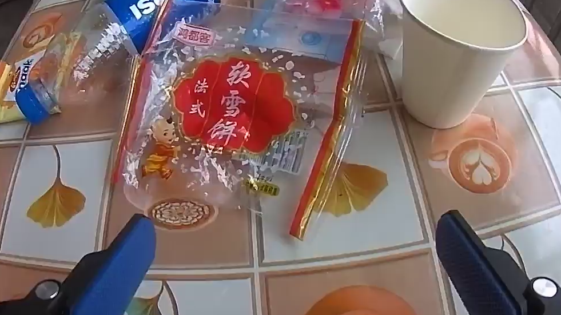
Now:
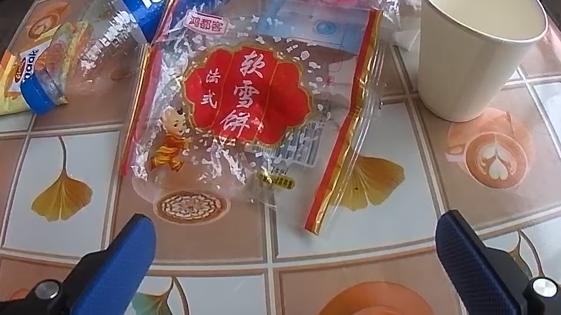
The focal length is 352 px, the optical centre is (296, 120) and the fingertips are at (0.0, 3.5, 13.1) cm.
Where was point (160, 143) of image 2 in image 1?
[150, 152]
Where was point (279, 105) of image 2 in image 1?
[265, 114]
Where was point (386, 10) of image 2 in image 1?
[369, 20]
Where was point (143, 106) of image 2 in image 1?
[133, 116]
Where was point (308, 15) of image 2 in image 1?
[293, 26]
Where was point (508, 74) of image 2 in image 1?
[490, 81]
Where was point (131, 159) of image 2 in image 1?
[122, 167]
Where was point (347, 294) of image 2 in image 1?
[331, 298]
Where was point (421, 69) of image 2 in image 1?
[405, 77]
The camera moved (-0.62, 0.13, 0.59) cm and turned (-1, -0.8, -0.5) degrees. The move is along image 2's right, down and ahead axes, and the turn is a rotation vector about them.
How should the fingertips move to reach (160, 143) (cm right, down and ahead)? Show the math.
Match in image 1: (150, 152)
Lens distortion: small
Corrected for the turn = (150, 152) rotated by (1, 0.8, 0.5) degrees = (156, 144)
Disparity in x = 156 - 160 = -4 px, too small to triangulate
Estimated depth ≈ 20.4 cm
Right of the camera ≈ -8.3 cm
Down from the camera ≈ 1.4 cm
Offset = (right, down, depth) - fingertips = (-8.3, 1.4, 20.4) - (0.0, 3.5, 13.1) = (-8.3, -2.1, 7.3) cm
Would closing now pinch that exact spot? no
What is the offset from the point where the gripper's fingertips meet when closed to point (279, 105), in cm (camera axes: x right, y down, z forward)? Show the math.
Match in image 1: (265, 114)
Lens distortion: small
Corrected for the turn = (265, 114) rotated by (1, 0.8, 0.5) degrees = (270, 108)
Disparity in x = 270 - 279 = -9 px, too small to triangulate
Estimated depth ≈ 20.8 cm
Right of the camera = (x - centre x) × depth / focal length = (279 - 296) × 20.8 / 352 = -1.0 cm
Down from the camera = (y - centre y) × depth / focal length = (105 - 120) × 20.8 / 352 = -0.9 cm
Offset = (right, down, depth) - fingertips = (-1.0, -0.9, 20.8) - (0.0, 3.5, 13.1) = (-1.0, -4.4, 7.7) cm
Would closing now pinch that exact spot? no
